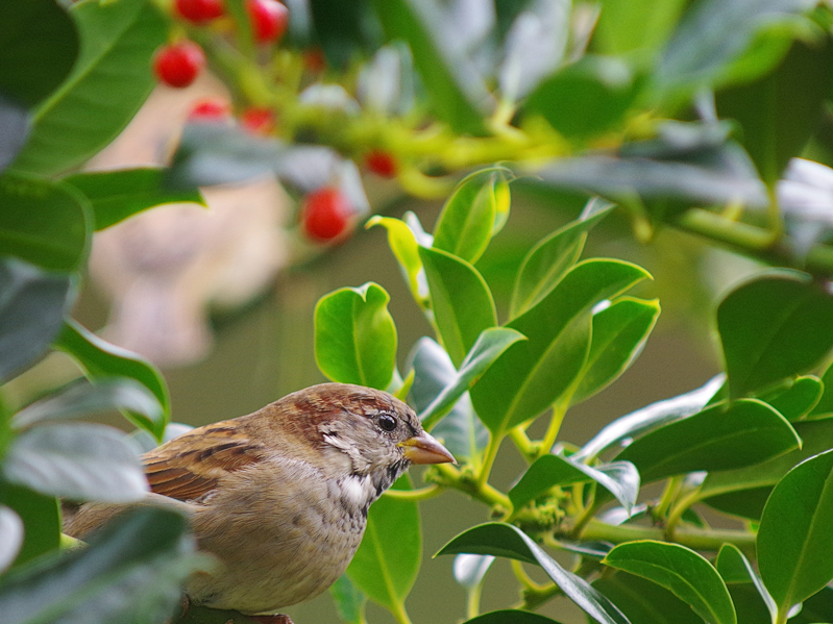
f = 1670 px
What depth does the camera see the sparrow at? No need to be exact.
about 47cm
